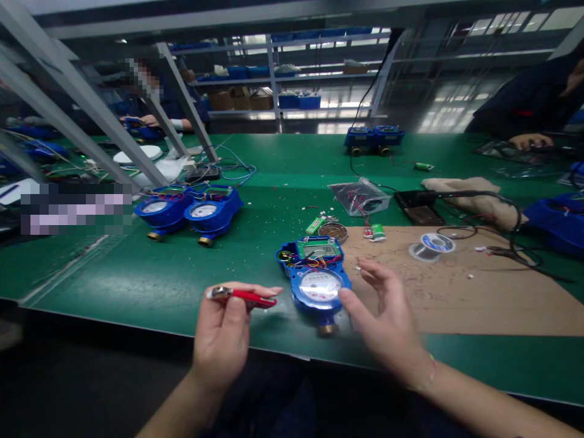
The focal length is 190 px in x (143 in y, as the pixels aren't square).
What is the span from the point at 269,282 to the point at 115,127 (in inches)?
22.35

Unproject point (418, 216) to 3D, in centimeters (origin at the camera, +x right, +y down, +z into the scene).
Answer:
(31.4, -0.7, 48.1)

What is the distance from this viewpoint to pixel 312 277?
11.32 inches

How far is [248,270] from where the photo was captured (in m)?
0.395

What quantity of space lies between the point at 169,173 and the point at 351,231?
748mm

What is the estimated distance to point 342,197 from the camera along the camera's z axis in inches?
22.17

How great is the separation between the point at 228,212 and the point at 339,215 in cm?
29.4

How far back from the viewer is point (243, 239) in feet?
1.550

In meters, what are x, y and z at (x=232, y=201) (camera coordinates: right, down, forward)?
(-0.145, -0.055, 0.457)

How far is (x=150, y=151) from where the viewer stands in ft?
3.069

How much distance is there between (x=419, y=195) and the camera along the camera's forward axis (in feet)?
1.632

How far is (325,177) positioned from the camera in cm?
68.6

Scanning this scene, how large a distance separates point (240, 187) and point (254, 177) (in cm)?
8.5

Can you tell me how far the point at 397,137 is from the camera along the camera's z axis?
763mm

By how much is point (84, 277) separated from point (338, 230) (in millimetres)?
602

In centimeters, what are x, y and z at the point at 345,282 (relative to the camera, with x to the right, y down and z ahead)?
(7.7, 12.2, 27.1)

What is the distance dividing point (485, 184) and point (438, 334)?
511 mm

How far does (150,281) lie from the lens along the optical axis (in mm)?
388
